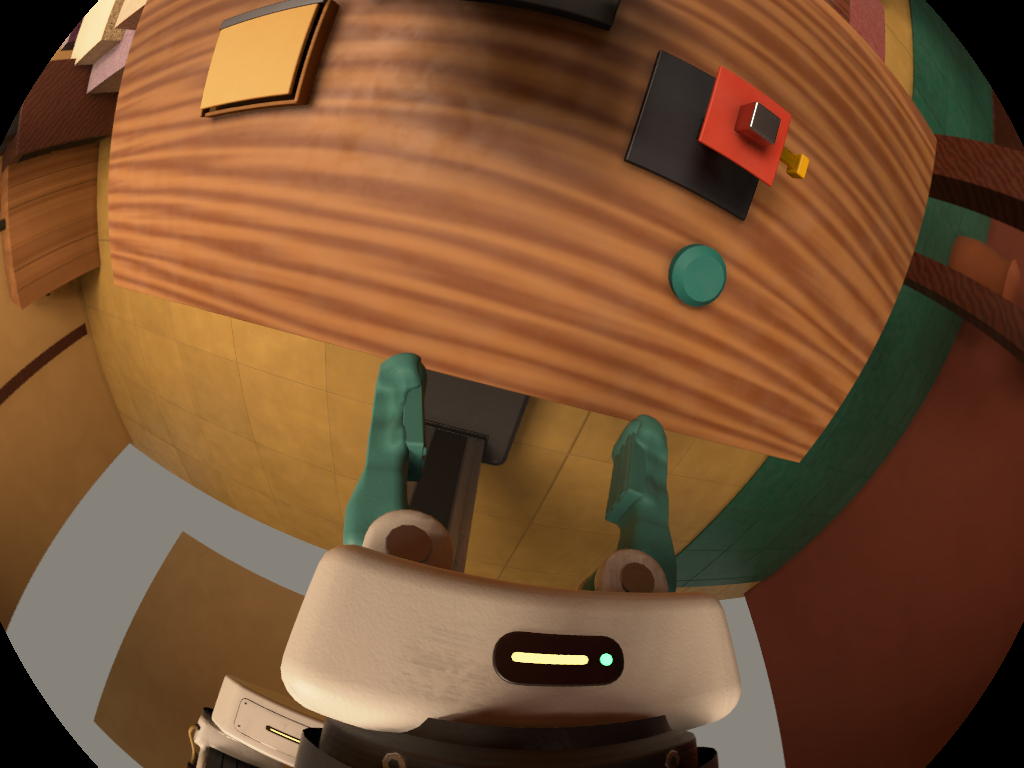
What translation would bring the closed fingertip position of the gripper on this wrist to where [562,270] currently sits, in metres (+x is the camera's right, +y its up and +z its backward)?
(0.040, 0.110, -0.168)

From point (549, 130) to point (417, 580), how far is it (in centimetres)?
30.3

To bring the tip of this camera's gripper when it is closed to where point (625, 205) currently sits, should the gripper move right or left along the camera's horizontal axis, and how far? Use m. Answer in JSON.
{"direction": "right", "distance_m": 0.093}

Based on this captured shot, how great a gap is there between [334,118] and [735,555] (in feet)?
9.779

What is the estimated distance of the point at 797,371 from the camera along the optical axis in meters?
0.326

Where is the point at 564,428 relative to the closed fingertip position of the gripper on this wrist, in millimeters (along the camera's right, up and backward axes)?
(210, -173, -1251)

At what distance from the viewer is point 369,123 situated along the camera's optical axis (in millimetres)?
220

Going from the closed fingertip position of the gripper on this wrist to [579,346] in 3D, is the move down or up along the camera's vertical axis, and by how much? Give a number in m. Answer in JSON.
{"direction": "up", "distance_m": 0.046}

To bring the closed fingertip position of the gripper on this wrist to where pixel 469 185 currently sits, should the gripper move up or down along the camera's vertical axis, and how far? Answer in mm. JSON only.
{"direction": "up", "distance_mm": 177}

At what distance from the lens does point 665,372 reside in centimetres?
33.9

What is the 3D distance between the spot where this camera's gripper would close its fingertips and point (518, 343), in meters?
0.214

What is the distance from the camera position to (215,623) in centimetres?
211.5

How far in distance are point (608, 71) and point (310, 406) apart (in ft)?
5.293

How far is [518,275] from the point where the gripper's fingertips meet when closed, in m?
0.202

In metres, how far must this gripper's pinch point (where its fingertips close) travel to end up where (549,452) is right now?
1.365

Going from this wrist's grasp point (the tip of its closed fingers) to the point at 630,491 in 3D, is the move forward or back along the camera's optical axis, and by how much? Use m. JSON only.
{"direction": "back", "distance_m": 0.033}

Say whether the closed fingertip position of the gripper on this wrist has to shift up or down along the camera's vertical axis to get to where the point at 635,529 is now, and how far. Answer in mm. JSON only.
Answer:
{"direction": "down", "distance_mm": 30}

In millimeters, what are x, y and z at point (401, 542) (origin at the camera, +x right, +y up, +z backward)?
(-21, -31, -59)

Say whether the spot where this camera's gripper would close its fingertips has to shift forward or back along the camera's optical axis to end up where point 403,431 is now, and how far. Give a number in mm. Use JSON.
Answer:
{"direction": "back", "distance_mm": 38}

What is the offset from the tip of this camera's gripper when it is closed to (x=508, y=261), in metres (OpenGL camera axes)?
(-0.008, 0.117, -0.166)
